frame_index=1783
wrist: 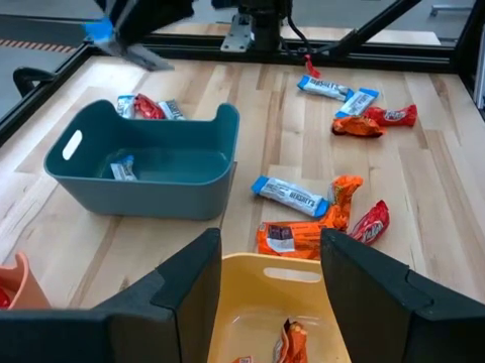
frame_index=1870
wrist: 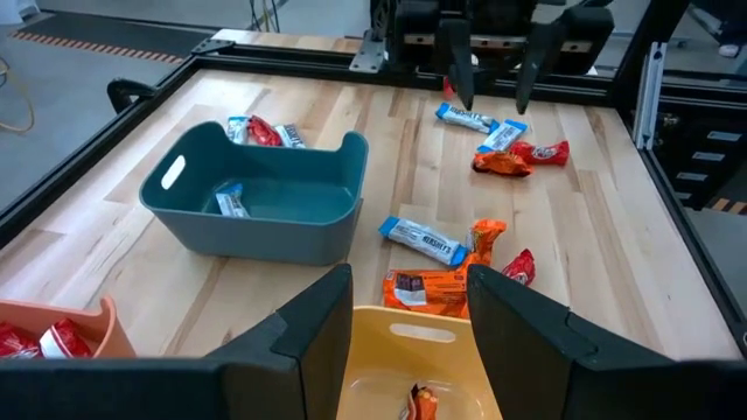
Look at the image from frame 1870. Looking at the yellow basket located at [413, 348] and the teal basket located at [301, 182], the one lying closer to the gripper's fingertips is the yellow basket.
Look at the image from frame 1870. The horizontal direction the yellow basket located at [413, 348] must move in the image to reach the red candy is right.
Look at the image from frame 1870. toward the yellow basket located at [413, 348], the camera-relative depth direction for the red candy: closer
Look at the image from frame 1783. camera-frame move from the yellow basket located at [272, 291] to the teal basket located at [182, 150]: 10.9 cm left, 14.2 cm up and 16.7 cm forward
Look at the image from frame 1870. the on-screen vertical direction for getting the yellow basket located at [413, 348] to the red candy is up
